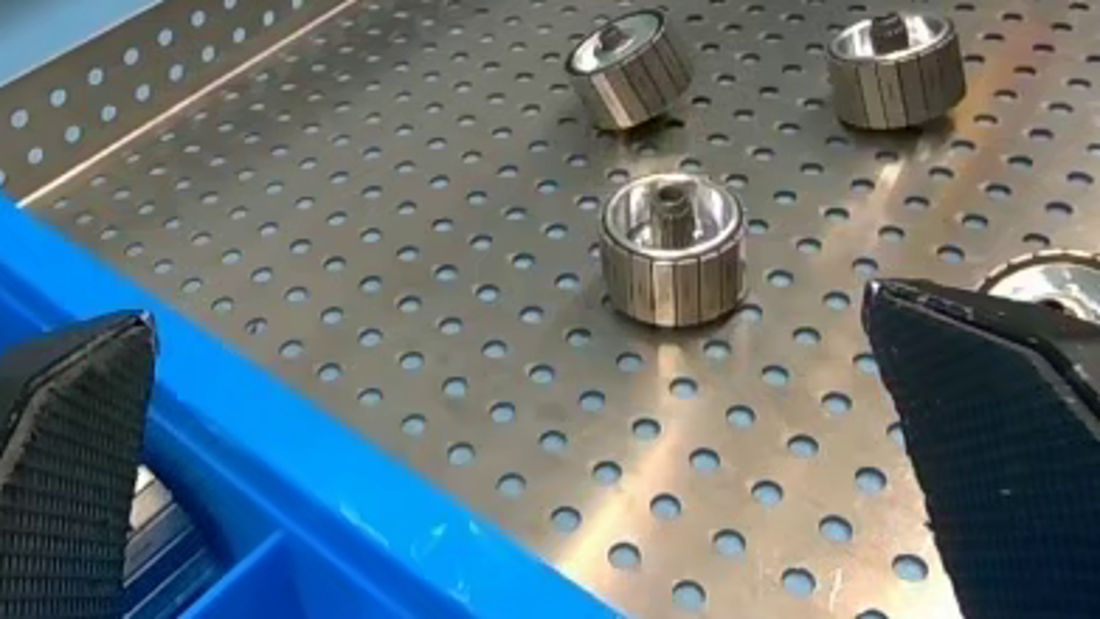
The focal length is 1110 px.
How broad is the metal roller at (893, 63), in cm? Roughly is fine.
That'd be about 4 cm.
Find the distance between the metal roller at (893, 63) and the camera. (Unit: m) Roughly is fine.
Depth: 0.32 m.
